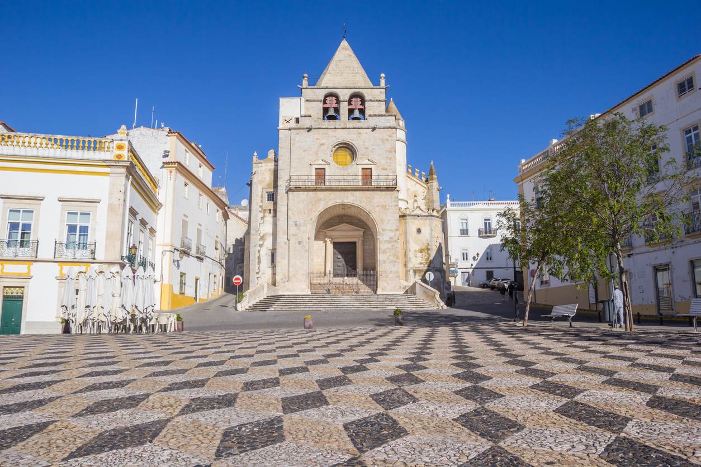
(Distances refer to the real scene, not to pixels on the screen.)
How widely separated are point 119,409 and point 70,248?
726 inches

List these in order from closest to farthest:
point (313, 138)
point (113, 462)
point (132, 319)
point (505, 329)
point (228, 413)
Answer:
1. point (113, 462)
2. point (228, 413)
3. point (505, 329)
4. point (132, 319)
5. point (313, 138)

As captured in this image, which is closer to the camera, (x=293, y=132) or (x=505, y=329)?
(x=505, y=329)

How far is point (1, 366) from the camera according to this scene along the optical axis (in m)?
6.00

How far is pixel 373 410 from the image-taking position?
11.7 ft

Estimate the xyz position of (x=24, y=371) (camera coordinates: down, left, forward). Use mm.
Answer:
(1552, 3653, 5535)

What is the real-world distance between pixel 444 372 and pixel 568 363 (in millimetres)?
1622

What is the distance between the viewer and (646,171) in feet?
46.1

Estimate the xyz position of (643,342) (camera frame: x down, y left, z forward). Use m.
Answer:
(1.81, -4.84, 8.16)

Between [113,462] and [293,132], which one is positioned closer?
[113,462]

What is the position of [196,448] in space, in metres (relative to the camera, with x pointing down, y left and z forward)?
(1.20, 0.86, 2.74)

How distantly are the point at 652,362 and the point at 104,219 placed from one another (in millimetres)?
19729

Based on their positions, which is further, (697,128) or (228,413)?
(697,128)

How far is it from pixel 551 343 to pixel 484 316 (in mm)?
13731

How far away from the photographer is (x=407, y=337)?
11.1 meters

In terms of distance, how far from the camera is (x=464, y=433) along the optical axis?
117 inches

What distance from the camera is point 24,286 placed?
1894 centimetres

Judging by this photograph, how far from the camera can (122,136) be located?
22875mm

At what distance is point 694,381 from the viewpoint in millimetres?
4375

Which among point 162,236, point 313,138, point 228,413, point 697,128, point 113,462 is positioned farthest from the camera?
point 313,138

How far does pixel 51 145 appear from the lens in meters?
20.3

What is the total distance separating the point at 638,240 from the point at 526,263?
8418 mm

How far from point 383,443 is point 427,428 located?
39 centimetres
